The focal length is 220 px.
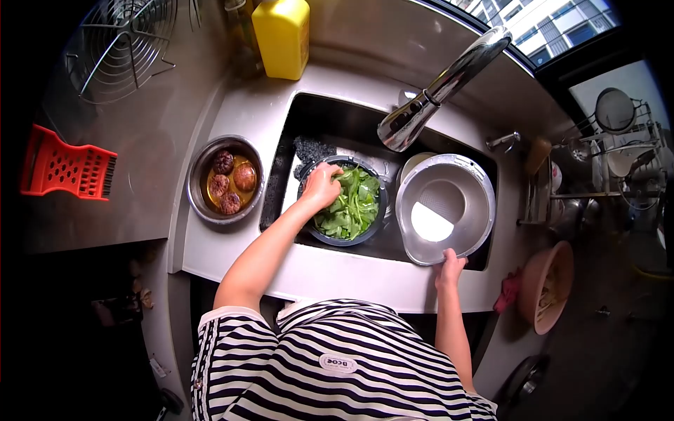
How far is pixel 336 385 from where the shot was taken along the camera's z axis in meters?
0.158

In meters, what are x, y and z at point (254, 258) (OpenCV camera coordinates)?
(-0.152, 0.063, 0.318)

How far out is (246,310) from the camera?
0.740 ft

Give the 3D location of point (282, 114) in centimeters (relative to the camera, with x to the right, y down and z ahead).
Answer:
(-15.2, -23.8, 43.0)

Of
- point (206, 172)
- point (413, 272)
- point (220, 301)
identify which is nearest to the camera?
point (220, 301)

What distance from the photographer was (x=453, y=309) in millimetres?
392

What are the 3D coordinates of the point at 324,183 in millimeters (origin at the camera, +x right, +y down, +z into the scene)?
(-48, -71, 414)

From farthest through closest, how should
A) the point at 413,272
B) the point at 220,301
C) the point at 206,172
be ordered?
the point at 413,272 → the point at 206,172 → the point at 220,301

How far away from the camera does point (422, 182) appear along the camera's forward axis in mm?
564

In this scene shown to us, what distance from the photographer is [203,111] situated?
343 mm

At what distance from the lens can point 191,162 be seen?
34.6 centimetres

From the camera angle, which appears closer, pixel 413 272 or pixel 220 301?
pixel 220 301

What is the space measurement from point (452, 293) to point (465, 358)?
14.9cm

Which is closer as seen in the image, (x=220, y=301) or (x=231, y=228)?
(x=220, y=301)

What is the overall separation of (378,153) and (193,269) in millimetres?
686

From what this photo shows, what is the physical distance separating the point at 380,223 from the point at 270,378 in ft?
1.598

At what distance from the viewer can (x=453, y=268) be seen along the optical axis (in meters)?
0.425

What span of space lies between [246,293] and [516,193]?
0.780 m

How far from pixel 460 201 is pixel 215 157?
609 mm

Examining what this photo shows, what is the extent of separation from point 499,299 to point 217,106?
960mm

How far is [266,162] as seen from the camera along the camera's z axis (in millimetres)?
428

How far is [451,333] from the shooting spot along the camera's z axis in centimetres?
36.8
